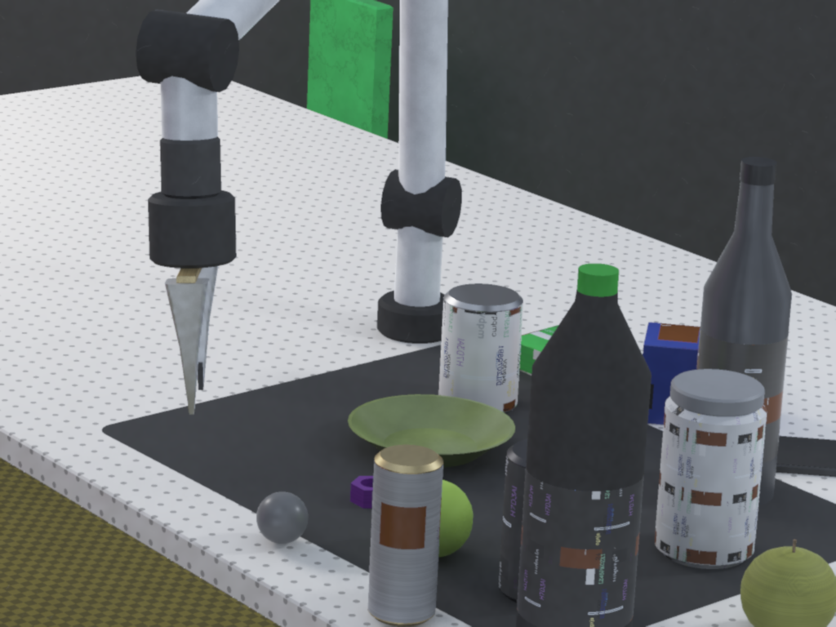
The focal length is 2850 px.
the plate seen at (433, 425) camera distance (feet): 8.6
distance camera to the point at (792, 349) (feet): 9.5
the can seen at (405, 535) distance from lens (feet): 7.2
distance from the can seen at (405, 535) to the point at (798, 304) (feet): 3.1
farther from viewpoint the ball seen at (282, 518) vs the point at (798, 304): point at (798, 304)
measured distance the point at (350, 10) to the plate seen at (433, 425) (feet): 8.3
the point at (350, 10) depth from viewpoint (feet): 16.6
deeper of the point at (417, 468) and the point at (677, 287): point at (677, 287)
